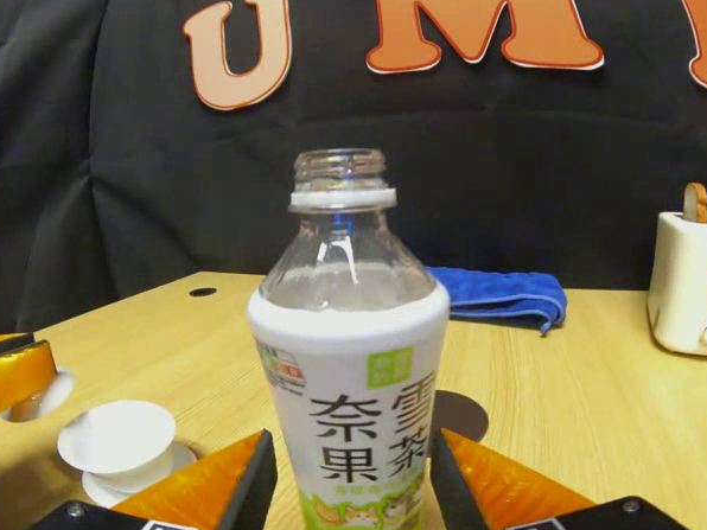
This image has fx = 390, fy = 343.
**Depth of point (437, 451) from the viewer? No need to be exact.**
14 centimetres.

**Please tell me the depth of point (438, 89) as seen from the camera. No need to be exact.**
50 centimetres.

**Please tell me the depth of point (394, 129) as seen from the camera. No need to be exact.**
55 centimetres.

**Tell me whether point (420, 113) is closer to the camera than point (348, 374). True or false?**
False.

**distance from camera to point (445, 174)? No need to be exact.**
54 centimetres.

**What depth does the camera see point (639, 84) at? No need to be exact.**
37 centimetres.

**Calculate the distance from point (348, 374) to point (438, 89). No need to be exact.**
53 centimetres.

